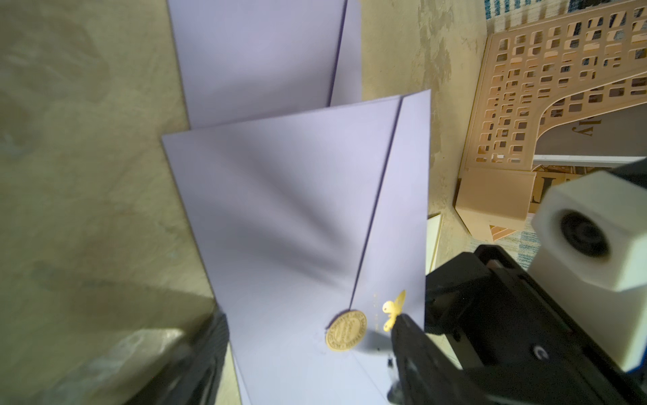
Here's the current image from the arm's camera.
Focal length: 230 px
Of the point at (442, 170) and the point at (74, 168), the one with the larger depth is the point at (442, 170).
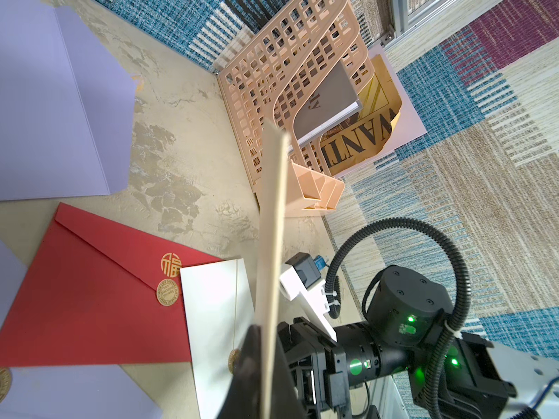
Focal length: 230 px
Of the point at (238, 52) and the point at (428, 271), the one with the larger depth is the point at (428, 271).
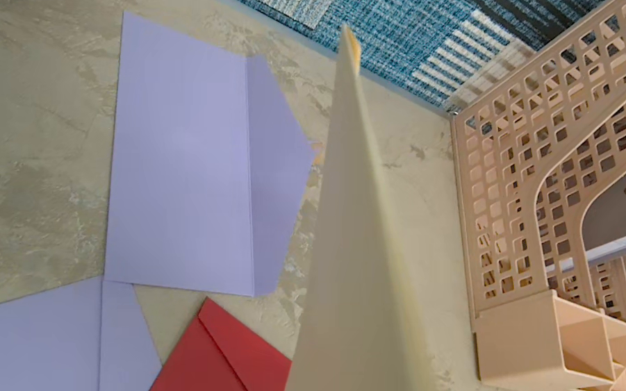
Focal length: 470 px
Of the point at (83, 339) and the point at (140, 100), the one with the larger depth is the point at (140, 100).
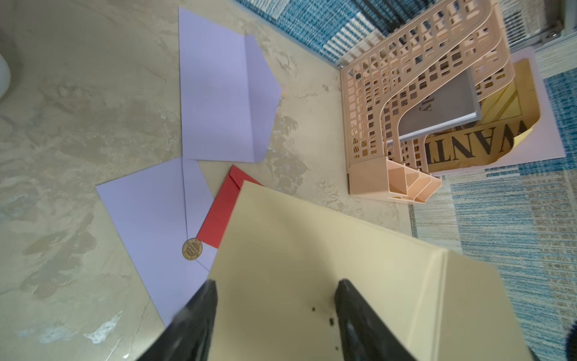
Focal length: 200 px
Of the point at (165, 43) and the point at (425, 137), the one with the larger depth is the point at (425, 137).
